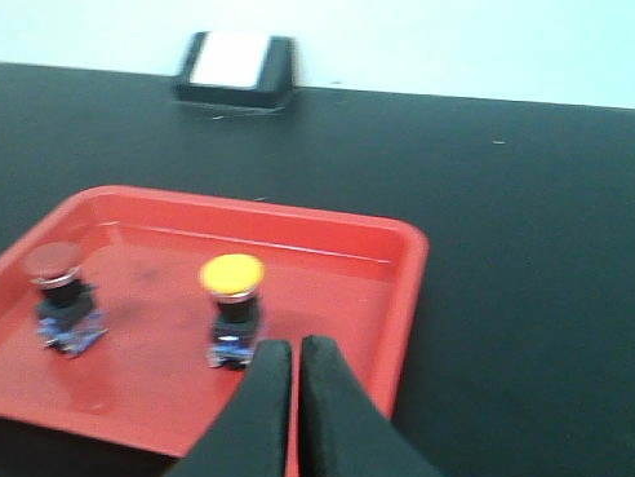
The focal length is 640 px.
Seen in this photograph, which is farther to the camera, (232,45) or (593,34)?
(232,45)

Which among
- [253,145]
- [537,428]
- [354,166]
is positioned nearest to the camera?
[537,428]

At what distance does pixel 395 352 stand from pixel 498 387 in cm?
7.6

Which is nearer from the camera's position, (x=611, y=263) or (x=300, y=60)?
(x=611, y=263)

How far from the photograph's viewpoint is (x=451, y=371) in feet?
1.460

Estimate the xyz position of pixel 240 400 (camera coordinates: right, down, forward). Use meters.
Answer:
(-0.011, 0.024, 0.094)

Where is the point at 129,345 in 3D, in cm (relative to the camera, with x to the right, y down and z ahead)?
(-13.8, 7.9, 46.7)

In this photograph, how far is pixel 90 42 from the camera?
95.1cm

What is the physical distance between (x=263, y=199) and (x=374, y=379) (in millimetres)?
285

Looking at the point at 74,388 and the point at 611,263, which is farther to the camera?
the point at 611,263

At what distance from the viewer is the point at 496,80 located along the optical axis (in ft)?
2.713

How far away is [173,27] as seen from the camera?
903 mm

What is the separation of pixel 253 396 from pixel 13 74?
3.326 feet

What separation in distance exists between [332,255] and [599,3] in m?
0.463

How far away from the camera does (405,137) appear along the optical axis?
75.3cm

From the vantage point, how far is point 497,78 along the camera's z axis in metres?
0.825

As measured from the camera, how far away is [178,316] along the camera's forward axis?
493 millimetres

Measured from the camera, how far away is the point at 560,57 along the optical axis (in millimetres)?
791

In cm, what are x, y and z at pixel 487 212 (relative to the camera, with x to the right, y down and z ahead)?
(16.1, -2.5, 61.4)

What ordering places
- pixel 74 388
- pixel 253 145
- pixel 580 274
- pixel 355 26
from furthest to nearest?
pixel 355 26, pixel 253 145, pixel 580 274, pixel 74 388

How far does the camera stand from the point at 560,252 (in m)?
0.558

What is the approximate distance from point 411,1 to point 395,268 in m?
0.419

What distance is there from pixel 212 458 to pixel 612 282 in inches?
20.09
